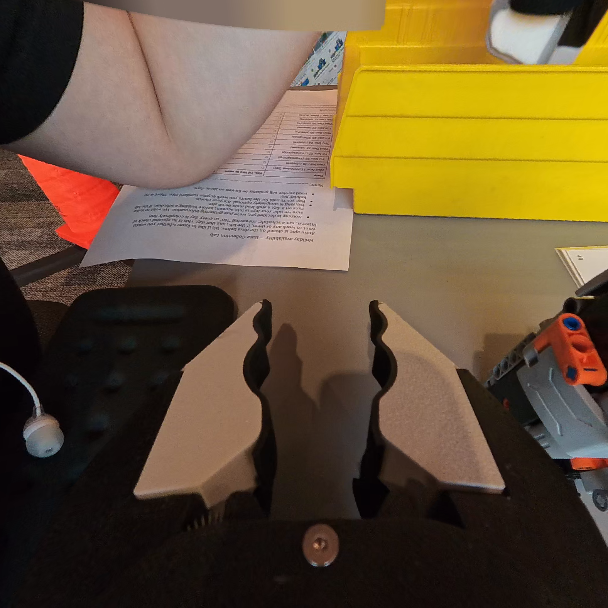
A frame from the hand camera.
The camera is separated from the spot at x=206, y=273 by 23.0 cm.
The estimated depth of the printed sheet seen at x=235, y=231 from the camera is 25.4 cm.
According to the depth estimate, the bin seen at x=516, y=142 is 18.8 cm from the camera.
